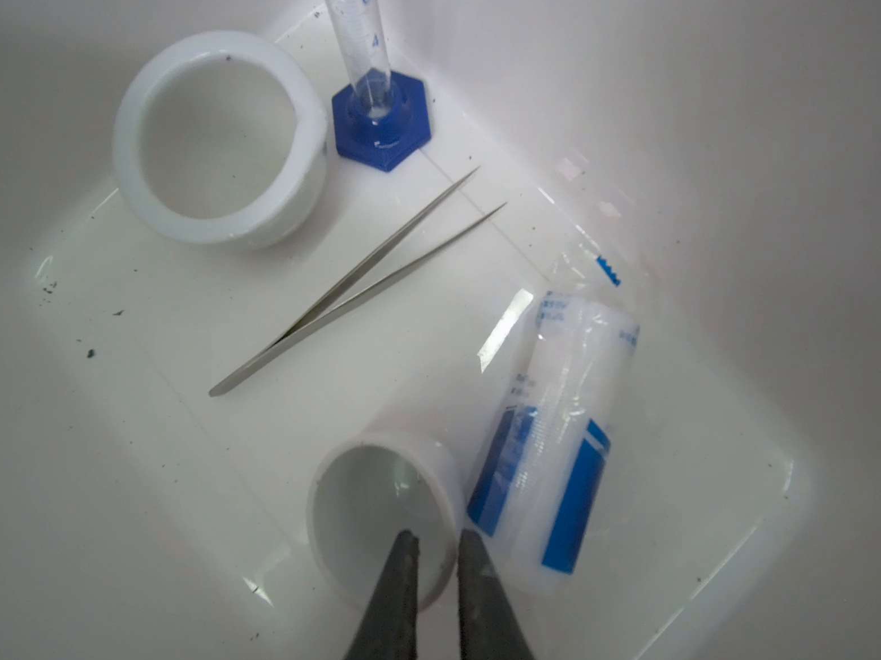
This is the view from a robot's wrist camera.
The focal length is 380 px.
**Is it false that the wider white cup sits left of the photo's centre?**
no

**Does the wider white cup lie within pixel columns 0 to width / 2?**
yes

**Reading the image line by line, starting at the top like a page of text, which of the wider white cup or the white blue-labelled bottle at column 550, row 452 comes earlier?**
the wider white cup

